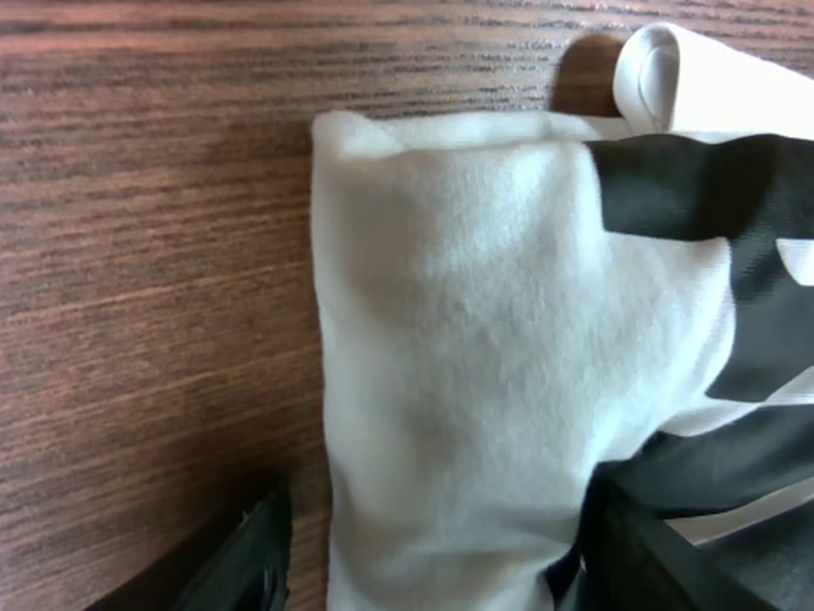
- Estimate the camera's range to the cloth at pixel (550, 308). Give it in meters. Return JSON.
- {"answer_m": 0.074}
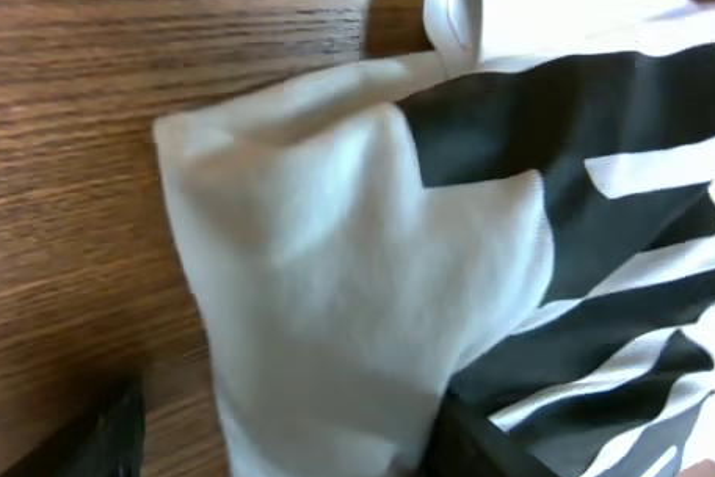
- Estimate the camera's range to the cloth at pixel (457, 209). Give it in meters. Return JSON.
- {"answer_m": 0.085}
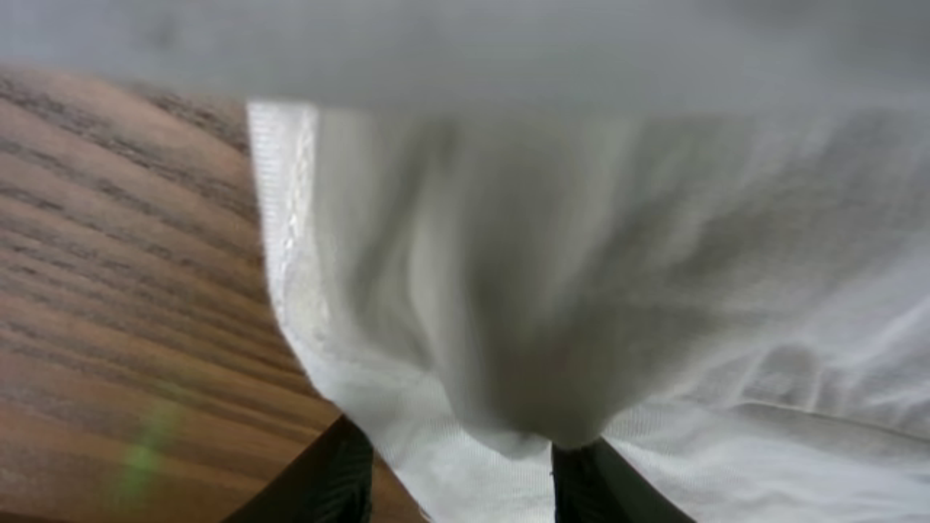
- Estimate the camera's range to the cloth at pixel (641, 278). Give it in meters. Return JSON.
- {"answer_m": 0.069}
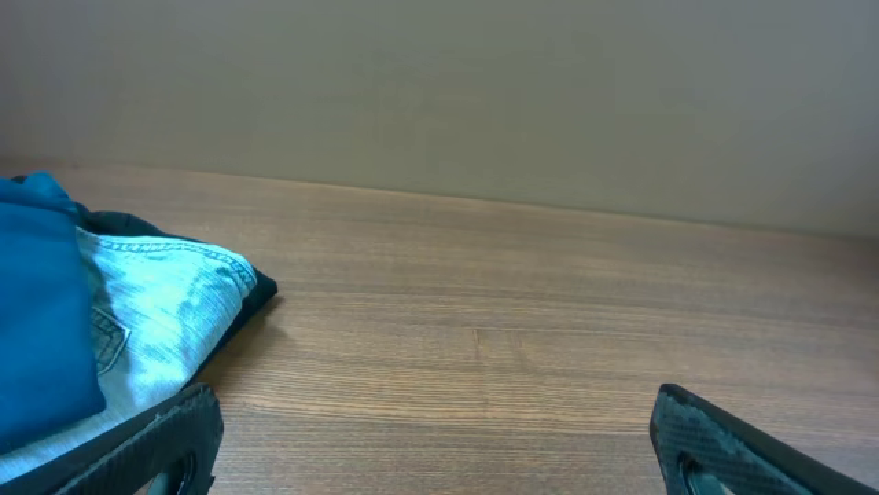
- Estimate the camera's range to the cloth at pixel (50, 392). Give it in meters. Return JSON.
- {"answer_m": 0.202}
